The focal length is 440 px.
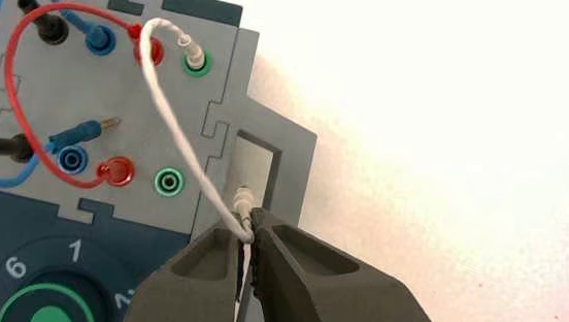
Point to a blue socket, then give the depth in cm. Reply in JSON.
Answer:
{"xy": [74, 160], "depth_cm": 19.0}

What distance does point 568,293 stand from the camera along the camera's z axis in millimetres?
322

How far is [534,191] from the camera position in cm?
31.9

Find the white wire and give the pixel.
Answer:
(163,107)

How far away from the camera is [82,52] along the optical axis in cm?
19.1

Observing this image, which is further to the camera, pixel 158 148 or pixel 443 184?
pixel 443 184

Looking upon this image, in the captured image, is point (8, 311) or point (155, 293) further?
point (8, 311)

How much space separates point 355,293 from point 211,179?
0.413 feet

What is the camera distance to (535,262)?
0.32 m

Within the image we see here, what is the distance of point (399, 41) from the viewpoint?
0.30 meters

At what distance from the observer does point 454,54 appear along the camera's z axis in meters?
0.31

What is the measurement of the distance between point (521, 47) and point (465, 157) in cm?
8.4

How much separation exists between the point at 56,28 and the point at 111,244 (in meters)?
0.10

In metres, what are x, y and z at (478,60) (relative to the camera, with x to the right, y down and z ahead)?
(0.129, -0.068, 0.312)

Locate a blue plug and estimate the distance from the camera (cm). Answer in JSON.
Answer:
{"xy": [87, 129], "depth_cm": 17.0}

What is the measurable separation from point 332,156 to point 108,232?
15.6cm

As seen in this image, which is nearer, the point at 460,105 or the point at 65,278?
the point at 65,278

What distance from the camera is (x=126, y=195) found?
0.19 meters

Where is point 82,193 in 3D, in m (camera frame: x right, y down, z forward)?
(-0.092, 0.015, 0.190)

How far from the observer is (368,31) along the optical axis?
30.0cm
